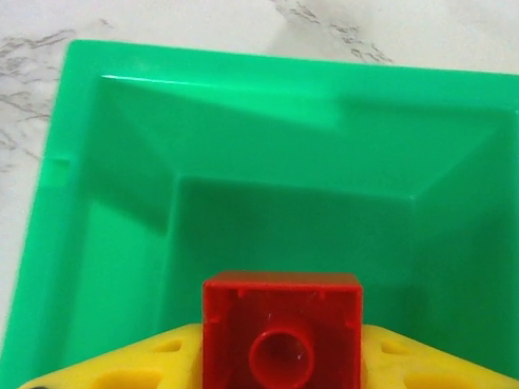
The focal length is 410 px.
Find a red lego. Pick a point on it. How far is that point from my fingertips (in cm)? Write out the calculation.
Where the fingertips would meet: pixel (281, 348), depth ≈ 9.5 cm
Red lego: pixel (281, 365), depth ≈ 8.1 cm
Forward = object depth − fingertip depth = 8.1 − 9.5 = -1.4 cm
Right of the fingertips ≈ 0.0 cm
Down from the fingertips ≈ -0.1 cm
Straight-line distance = √(forward² + right² + down²) = √((-1.4)² + 0.0² + (-0.1)²) = 1.4 cm
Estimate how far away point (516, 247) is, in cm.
9.7
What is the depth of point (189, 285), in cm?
16.5
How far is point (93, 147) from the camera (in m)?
0.10
